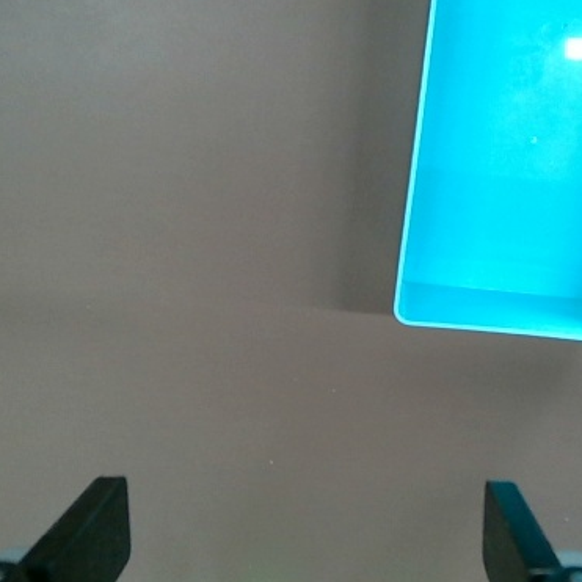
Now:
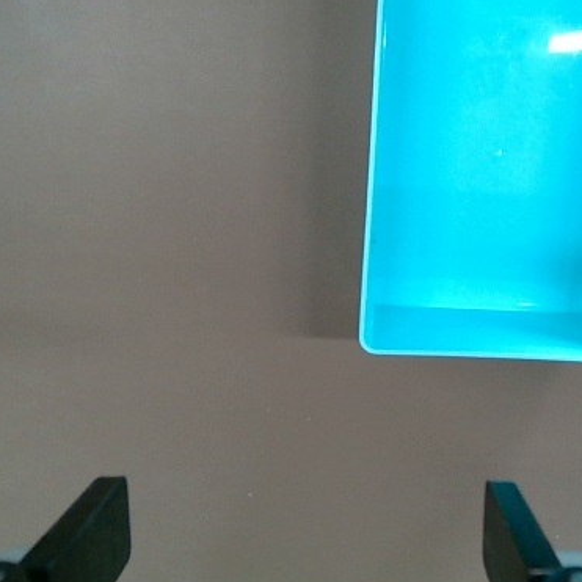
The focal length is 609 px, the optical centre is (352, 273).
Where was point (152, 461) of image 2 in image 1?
[179, 424]
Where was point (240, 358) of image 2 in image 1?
[271, 327]
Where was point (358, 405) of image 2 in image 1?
[382, 379]
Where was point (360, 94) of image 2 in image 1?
[403, 77]
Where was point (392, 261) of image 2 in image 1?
[425, 240]
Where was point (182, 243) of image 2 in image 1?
[223, 212]
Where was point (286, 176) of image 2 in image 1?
[327, 152]
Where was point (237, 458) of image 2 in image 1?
[261, 425]
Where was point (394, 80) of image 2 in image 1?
[438, 65]
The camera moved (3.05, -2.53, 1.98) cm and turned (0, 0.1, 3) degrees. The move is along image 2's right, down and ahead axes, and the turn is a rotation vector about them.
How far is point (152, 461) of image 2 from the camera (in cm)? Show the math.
Match in image 1: (179, 424)
Lens distortion: small
Without the rotation = (179, 424) rotated by (0, -0.1, -3) degrees = (186, 433)
Disparity in x = 186 − 152 = 34 px
Pixels from centre = 186 − 352 = -166 px
Depth = (focal length × move right − pixels from centre × move ahead) / disparity = (609 × 3.05 − (-166) × 1.98) / 34 = (1857.45 − (-328.68)) / 34 = 2186.13 / 34 = 64.3 cm
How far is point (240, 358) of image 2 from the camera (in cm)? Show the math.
Match in image 1: (271, 327)
Lens distortion: small
Without the rotation = (271, 327) rotated by (0, -0.1, -3) degrees = (273, 331)
Disparity in x = 273 − 240 = 33 px
Pixels from centre = 273 − 352 = -79 px
Depth = (focal length × move right − pixels from centre × move ahead) / disparity = (609 × 3.05 − (-79) × 1.98) / 33 = (1857.45 − (-156.42)) / 33 = 2013.87 / 33 = 61.0 cm
